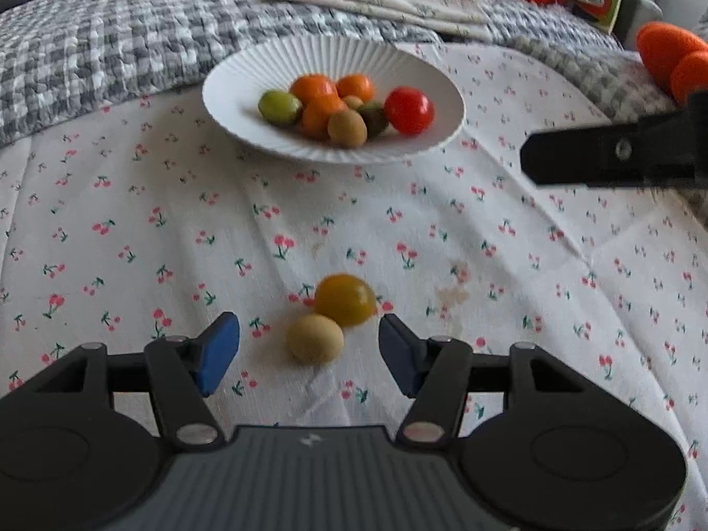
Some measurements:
- In a horizontally flipped copy of this image, which side of the green fruit near 278,107 would the red tomato near 411,112 be on, left or right?
A: left B: right
- A: left
- Putting the green fruit near 278,107 into the spot the red tomato near 411,112 currently occupies means moving it which way in the image, left or right?
A: right B: left
- A: right
- If this photo were printed on thin paper and viewed from the back against a light, which side would the cherry-print cloth near 126,224 be on, right or left?
A: right B: left
- A: right
